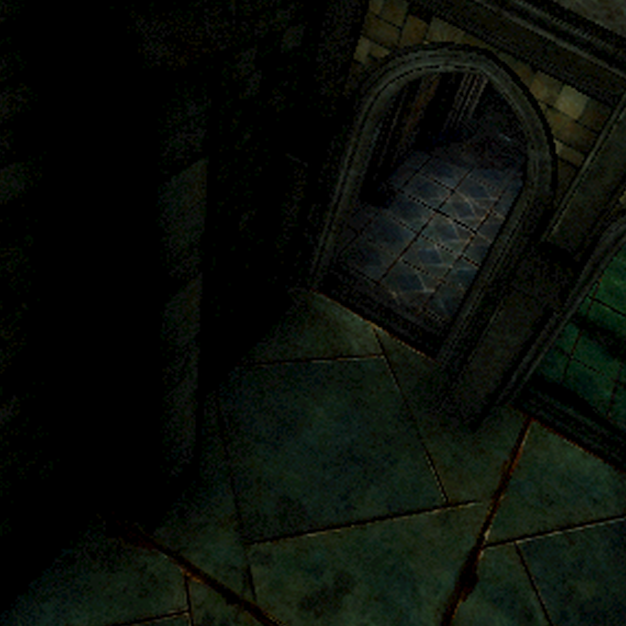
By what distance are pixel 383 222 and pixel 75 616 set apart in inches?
283

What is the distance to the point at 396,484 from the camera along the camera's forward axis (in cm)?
864

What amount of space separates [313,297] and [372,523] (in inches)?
132

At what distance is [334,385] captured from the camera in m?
9.39

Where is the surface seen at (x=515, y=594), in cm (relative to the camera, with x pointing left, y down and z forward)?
(-232, 311, 803)

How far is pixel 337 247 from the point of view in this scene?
32.3ft

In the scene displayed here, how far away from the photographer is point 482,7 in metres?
6.22

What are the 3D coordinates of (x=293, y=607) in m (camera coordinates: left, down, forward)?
(0.11, 2.88, 7.58)

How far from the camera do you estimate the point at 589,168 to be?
6578 mm

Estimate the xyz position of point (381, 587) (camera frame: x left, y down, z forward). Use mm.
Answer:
(-797, 2852, 7843)

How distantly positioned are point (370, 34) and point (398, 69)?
0.49 metres

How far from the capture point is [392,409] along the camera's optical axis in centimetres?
932

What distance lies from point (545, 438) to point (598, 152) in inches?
177

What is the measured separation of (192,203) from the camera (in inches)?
210

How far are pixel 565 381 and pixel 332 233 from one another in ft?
14.0

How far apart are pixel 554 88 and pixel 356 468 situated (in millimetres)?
4938

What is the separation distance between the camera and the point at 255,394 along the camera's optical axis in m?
9.09

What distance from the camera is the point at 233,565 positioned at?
7745 millimetres
